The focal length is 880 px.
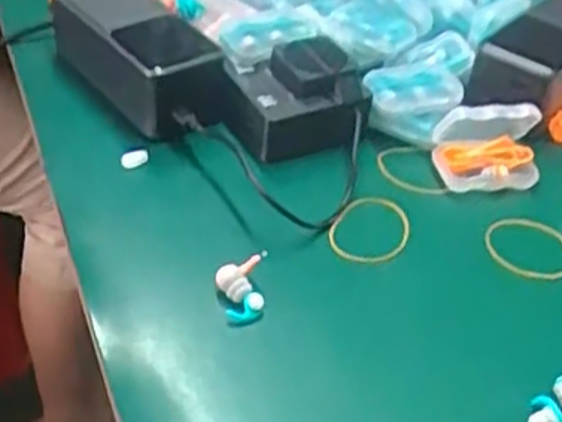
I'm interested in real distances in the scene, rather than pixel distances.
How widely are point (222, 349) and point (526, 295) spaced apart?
160mm

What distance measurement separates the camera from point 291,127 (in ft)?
1.639

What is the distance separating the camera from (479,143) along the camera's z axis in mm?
505

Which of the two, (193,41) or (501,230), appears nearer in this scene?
(501,230)

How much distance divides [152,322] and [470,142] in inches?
8.42

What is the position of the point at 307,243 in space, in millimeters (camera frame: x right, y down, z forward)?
(14, 17, 453)

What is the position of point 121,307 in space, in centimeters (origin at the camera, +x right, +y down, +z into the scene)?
(-7.6, 4.6, 41.4)

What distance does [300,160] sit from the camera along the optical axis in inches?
19.92

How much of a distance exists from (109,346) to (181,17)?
229 mm

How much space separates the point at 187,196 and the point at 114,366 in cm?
12.8

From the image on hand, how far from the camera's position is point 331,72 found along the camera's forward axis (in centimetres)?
49.6

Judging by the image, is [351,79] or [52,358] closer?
[351,79]

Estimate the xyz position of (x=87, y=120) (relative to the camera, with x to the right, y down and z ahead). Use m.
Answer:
(-0.115, -0.054, 0.512)

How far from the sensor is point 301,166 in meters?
0.503

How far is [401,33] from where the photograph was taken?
22.23 inches

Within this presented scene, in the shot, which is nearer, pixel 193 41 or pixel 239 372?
pixel 239 372

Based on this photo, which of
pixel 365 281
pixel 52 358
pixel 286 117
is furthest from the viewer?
pixel 52 358

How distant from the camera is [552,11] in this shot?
0.574 meters

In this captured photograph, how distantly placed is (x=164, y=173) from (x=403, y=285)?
14.7 centimetres

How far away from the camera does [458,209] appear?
480 mm

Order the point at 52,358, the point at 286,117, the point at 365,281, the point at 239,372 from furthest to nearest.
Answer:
the point at 52,358, the point at 286,117, the point at 365,281, the point at 239,372

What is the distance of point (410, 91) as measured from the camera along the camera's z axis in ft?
1.671

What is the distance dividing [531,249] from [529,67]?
0.121 metres
